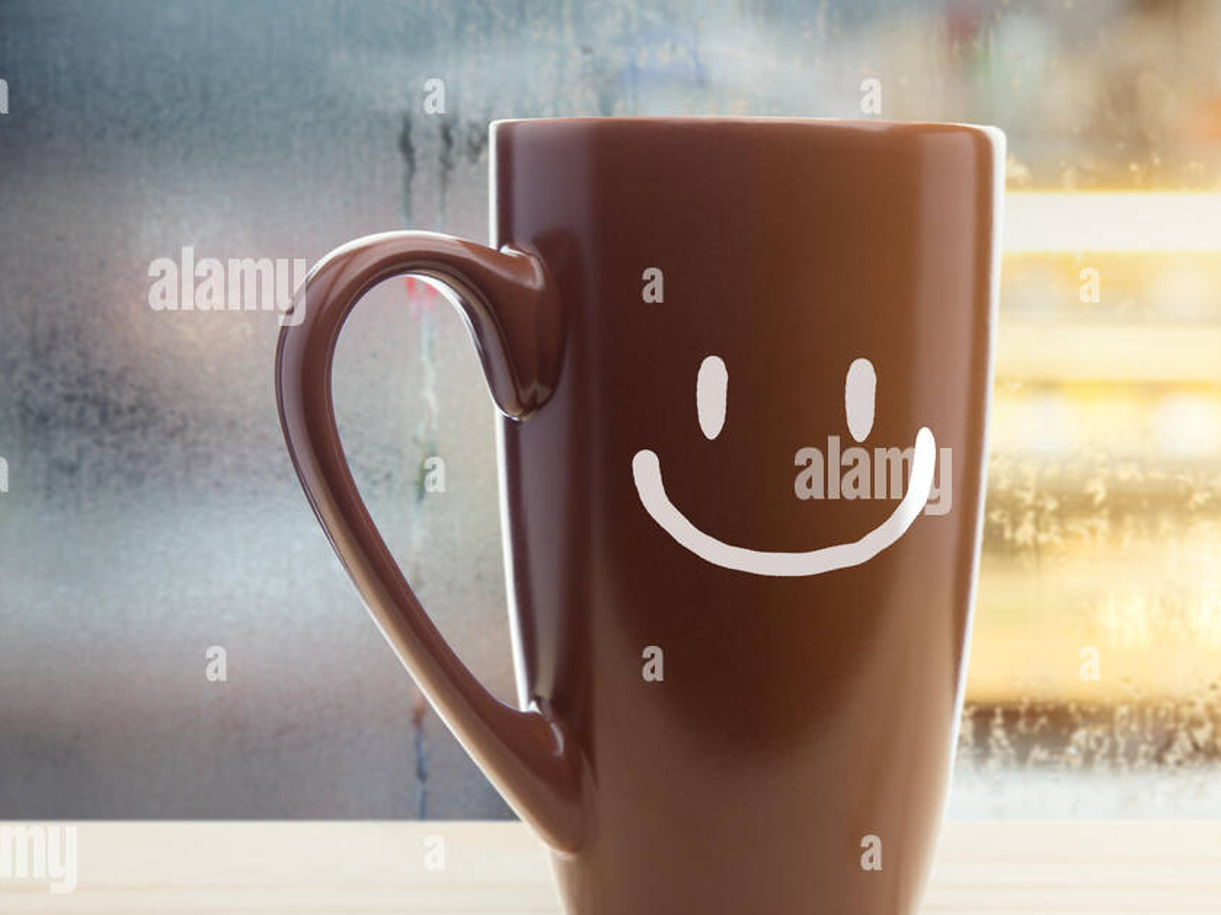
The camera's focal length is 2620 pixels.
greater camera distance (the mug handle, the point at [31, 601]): The point at [31, 601].
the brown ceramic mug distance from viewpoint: 43cm.
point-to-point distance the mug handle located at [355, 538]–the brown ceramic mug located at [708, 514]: 6cm.
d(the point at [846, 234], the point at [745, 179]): 2cm.
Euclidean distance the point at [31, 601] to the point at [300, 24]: 14cm.
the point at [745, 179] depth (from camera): 43cm.
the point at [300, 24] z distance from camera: 57cm.
